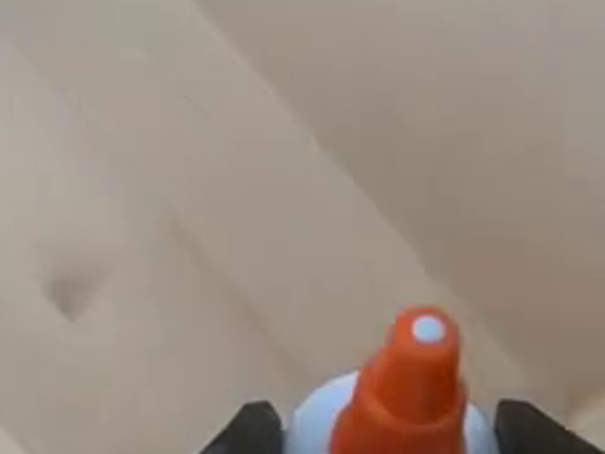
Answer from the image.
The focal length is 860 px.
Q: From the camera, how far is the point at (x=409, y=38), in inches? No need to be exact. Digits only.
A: 9
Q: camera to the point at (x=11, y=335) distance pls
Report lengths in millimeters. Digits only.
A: 266
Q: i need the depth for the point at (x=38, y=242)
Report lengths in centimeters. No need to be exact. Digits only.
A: 26
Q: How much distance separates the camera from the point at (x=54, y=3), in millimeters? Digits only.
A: 245
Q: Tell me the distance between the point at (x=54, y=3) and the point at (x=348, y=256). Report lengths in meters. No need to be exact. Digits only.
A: 0.11
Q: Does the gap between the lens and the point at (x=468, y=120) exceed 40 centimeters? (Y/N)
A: N.
